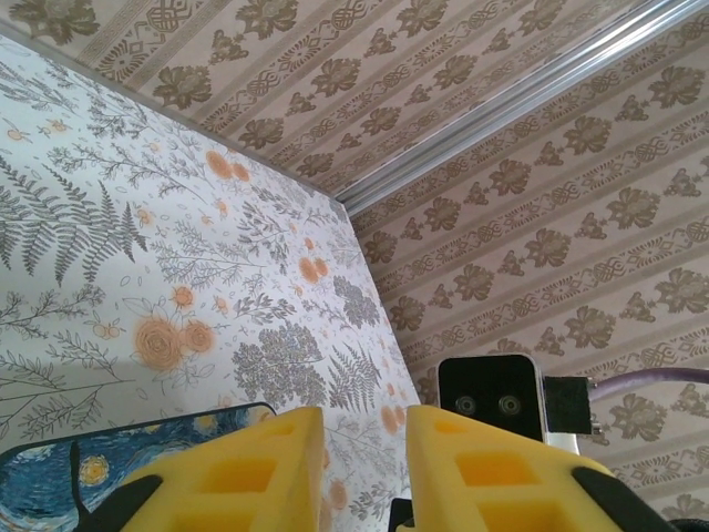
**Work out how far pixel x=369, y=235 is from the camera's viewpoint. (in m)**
It's about 0.871 m away.

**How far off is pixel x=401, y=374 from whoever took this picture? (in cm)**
It's roughly 71.3 cm from the lens.

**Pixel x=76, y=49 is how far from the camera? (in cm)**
Roughly 42.2 cm.

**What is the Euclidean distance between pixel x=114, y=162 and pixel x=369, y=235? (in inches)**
21.3 in

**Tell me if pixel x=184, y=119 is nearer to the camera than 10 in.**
No

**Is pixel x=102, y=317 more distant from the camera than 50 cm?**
No

